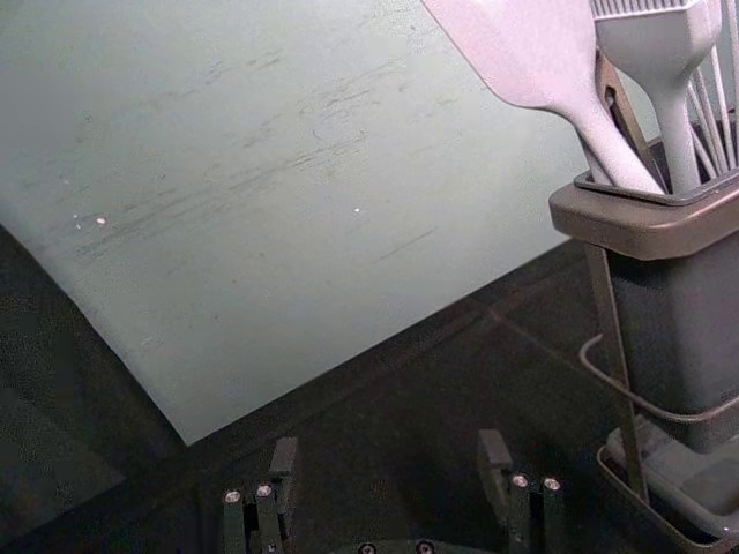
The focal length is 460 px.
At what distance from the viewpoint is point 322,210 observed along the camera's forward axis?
66.5 centimetres

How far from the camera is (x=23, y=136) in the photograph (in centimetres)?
52.5

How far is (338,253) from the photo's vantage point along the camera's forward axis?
0.69 m

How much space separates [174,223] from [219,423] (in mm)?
313

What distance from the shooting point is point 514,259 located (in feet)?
2.62

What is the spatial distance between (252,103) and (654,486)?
0.58m

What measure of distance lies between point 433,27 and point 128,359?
638 millimetres

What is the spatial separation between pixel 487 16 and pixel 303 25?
1.738 ft

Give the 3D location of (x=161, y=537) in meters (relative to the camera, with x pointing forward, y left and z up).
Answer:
(0.311, 0.145, -0.185)

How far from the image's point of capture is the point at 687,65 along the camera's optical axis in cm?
13.9

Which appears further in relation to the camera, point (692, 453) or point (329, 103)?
point (329, 103)

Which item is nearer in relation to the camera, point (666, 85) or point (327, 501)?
point (666, 85)

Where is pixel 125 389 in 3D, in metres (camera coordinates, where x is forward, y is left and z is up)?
(0.584, 0.318, -0.155)

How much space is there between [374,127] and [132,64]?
0.32 meters

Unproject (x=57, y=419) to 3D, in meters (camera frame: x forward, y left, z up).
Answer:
(0.530, 0.370, -0.176)

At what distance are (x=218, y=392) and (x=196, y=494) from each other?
359mm

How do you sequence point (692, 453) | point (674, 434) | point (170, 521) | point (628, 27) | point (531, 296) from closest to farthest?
point (628, 27)
point (674, 434)
point (692, 453)
point (170, 521)
point (531, 296)

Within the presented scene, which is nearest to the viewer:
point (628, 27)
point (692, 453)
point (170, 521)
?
point (628, 27)

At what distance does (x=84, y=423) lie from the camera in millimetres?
549

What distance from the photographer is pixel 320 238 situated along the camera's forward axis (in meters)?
0.68

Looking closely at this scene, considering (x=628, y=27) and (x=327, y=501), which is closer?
(x=628, y=27)

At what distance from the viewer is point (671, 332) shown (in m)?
0.16

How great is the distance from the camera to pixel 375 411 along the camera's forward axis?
360 millimetres
